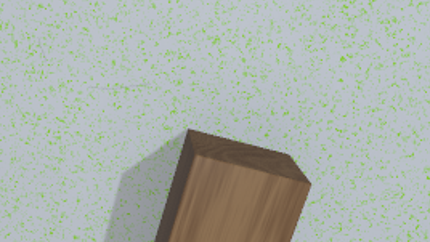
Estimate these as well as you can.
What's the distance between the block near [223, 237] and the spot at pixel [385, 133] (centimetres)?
8.4cm
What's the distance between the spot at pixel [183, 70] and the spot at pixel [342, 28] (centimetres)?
6.4cm
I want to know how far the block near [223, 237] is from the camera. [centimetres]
22.2cm
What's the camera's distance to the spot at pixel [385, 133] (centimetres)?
25.7cm
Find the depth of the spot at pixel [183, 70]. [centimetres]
24.1cm
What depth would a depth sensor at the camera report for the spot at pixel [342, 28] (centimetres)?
24.4cm
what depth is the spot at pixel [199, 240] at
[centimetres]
22.1cm
